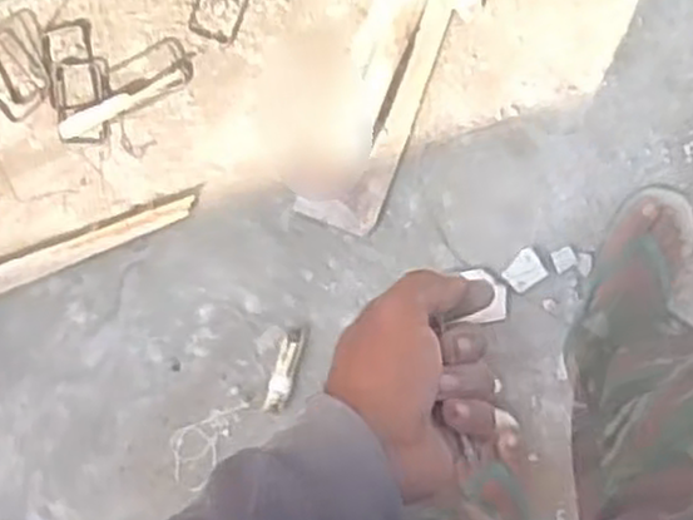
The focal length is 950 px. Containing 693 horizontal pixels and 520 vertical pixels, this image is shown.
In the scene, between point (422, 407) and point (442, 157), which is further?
point (442, 157)

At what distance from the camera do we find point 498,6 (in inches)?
52.68

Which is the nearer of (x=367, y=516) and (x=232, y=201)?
(x=367, y=516)

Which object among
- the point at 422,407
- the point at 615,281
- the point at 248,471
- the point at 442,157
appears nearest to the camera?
the point at 248,471

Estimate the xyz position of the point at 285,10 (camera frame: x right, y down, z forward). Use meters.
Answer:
(-0.090, -0.363, 1.394)

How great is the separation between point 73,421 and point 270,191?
45.3 cm

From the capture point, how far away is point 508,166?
133.6 cm

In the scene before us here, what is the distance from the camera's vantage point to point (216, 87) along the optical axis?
4.593ft

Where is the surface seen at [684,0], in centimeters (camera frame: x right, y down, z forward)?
(46.1, -35.4, 131.8)

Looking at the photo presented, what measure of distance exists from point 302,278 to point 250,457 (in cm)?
97.1

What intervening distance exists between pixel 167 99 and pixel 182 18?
0.121 m

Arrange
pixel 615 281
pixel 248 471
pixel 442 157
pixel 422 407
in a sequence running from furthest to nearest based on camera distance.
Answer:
1. pixel 442 157
2. pixel 615 281
3. pixel 422 407
4. pixel 248 471

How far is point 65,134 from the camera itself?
1.422 metres

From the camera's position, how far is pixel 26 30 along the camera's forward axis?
1.432 metres

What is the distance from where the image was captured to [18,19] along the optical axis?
1.438m

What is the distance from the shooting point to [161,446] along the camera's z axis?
1.402m

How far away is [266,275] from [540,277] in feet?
1.301

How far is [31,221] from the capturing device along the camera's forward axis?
1.434 m

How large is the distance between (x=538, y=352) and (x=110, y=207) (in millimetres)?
658

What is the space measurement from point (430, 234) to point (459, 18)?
1.000 ft

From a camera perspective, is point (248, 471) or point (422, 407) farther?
point (422, 407)

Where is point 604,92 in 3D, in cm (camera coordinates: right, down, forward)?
(35.5, -23.1, 132.4)

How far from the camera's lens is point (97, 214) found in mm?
1413
